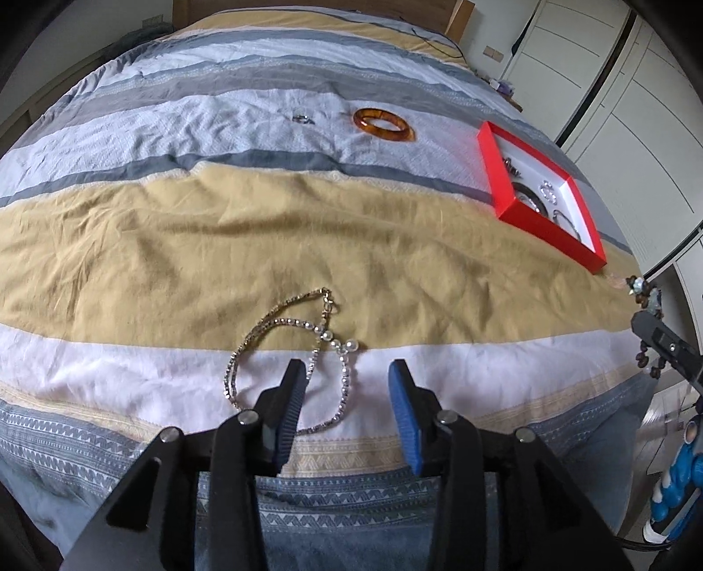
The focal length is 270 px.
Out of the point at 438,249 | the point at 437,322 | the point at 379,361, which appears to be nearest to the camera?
the point at 379,361

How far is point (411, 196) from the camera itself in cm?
23.0

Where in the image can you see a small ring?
(303,119)

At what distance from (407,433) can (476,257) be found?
18.3cm

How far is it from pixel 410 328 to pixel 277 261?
3.73 inches

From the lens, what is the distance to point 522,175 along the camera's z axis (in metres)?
0.33

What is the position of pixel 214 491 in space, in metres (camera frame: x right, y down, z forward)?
(-0.031, 0.045, 0.044)

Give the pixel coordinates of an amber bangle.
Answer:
(385,125)

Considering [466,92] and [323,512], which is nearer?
[323,512]

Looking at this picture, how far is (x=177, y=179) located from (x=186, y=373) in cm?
17.2

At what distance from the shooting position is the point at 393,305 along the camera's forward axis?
0.17m

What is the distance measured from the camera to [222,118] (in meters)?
0.24

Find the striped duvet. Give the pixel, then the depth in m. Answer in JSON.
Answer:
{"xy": [220, 229], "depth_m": 0.170}

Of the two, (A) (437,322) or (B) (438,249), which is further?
(B) (438,249)

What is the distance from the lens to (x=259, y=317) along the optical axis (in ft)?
0.49

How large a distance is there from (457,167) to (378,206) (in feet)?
0.52

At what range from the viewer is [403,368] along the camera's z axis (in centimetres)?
10.7

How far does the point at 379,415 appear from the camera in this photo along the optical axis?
5.41 inches

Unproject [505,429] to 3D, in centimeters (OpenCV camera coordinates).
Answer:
(10.6, 9.0, 14.4)

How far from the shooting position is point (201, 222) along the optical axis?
0.17 m
